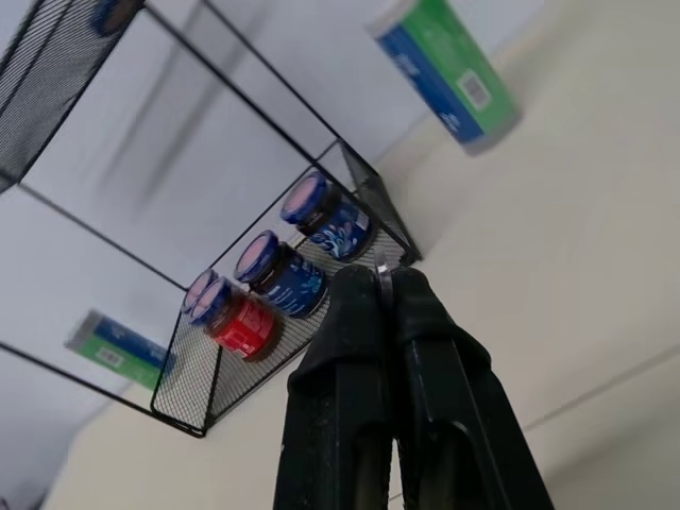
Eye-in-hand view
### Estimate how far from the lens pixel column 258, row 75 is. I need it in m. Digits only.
0.453

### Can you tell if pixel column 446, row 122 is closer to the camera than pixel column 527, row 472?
No

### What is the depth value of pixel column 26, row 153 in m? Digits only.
0.406

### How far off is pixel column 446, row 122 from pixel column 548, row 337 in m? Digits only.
0.207

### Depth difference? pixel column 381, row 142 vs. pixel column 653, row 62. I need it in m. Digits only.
0.222

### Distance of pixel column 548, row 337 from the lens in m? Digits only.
0.218

